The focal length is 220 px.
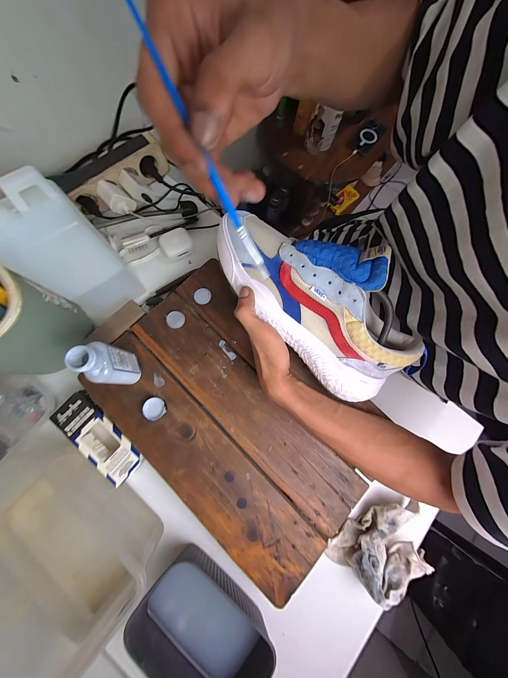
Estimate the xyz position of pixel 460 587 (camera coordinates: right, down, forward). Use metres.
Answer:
(0.737, 0.886, 0.784)

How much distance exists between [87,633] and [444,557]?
1243 millimetres

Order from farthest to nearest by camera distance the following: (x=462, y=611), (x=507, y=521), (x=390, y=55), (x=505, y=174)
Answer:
1. (x=462, y=611)
2. (x=390, y=55)
3. (x=507, y=521)
4. (x=505, y=174)

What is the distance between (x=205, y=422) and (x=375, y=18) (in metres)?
0.48

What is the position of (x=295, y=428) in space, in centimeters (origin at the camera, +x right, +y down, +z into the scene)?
(6.1, 13.2, 32.5)

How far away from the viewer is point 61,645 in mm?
255

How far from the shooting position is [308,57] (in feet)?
0.58

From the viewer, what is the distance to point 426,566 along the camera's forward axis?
0.964 ft

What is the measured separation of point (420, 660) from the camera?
891 mm

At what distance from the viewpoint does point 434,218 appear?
0.781 feet

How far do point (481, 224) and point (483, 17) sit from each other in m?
0.16

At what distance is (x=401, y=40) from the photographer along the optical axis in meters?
0.23

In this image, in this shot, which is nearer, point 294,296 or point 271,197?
point 294,296

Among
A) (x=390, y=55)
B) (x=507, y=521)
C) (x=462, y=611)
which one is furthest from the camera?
(x=462, y=611)

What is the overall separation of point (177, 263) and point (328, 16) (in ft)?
1.09

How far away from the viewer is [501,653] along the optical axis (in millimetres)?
643

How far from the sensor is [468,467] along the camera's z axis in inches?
9.90

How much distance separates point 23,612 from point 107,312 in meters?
0.39

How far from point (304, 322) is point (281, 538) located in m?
0.29

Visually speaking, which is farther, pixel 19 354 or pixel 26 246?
pixel 19 354

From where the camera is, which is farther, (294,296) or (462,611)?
(462,611)

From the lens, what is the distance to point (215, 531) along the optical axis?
0.961ft

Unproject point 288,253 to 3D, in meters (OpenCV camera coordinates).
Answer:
(0.039, -0.098, 0.251)
